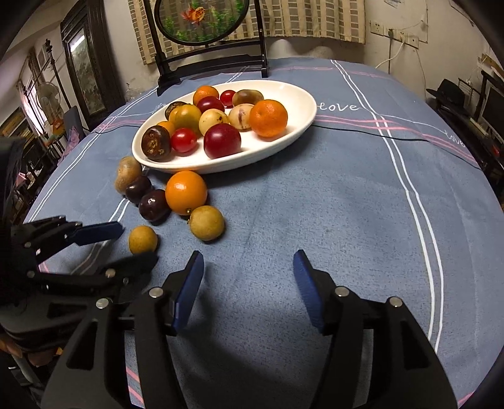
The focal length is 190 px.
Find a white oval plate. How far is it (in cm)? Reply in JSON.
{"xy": [299, 104], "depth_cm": 24.1}
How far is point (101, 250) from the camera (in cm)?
15.5
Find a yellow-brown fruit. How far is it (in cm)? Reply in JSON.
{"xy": [206, 222], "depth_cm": 13.6}
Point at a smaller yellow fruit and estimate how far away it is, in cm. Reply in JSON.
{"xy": [142, 239], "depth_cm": 13.6}
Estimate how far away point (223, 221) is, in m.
0.146
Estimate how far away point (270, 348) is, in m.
0.092
